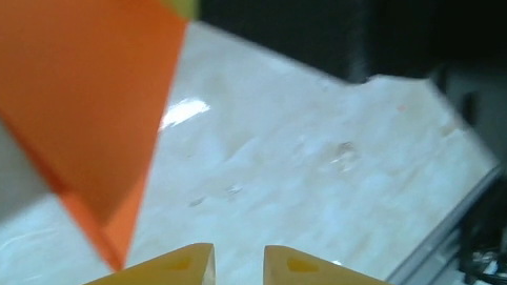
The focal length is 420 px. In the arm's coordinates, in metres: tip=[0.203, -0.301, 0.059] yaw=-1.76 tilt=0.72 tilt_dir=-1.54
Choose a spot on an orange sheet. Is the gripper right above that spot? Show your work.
Orange sheet: at (67, 46)
Where the gripper would land: (143, 189)
Error right in the picture ≈ -0.017 m
Error up in the picture ≈ 0.046 m
Picture right, in the arm's axes = (cos(yaw), sin(yaw)) = (cos(-1.76), sin(-1.76)) = (-0.188, -0.982)
Picture up, in the arm's axes = (-sin(yaw), cos(yaw)) = (0.982, -0.188)
Move = error right × picture right + error up × picture up = -0.017 × (-0.188, -0.982) + 0.046 × (0.982, -0.188) = (0.048, 0.008) m
New position = tip + move = (0.203, -0.301) + (0.048, 0.008) = (0.251, -0.293) m
Length of the move = √(0.048² + 0.008²) = 0.049 m
Lined up (within 0.02 m)? 0.049 ≥ 0.02, so no
